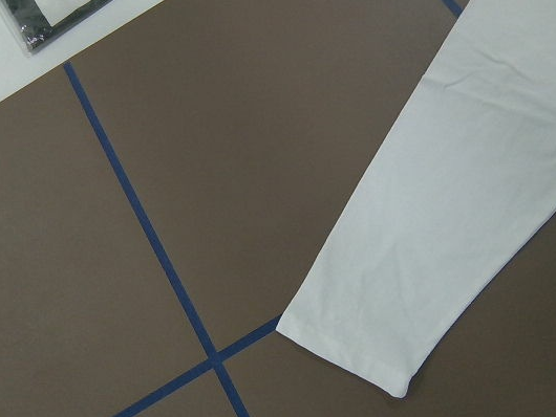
**Question:** Please tell me the depth of the spot at (18, 256) as seen from the camera. In millimeters, please. No need to be exact.
**Answer:** 533 mm.

**Question:** Based on this photo, what's the distance between the spot at (356, 351) and the spot at (18, 256) in millimeters? No need to be exact.
**Answer:** 374 mm.

**Question:** Now find how far the spot at (19, 187) is from the spot at (191, 37). In millimeters, please. No need to be exact.
**Answer:** 261 mm.

**Question:** Not the pixel distance, the real one: how far is the spot at (101, 68) from the spot at (404, 317) in millimeters? No need to be exact.
**Answer:** 441 mm.

**Question:** Which is farther out, the spot at (191, 37) or the spot at (356, 351)?
**Answer:** The spot at (191, 37).

**Question:** What distance is the spot at (19, 187) from the camera at in millimeters? No need to be exact.
**Answer:** 557 mm.

**Question:** What's the camera depth reading for the spot at (101, 68) in millimeters? No need to be exact.
**Answer:** 582 mm.

**Question:** Is the camera more than 1000 mm away from the spot at (404, 317)?
**Answer:** Nope.

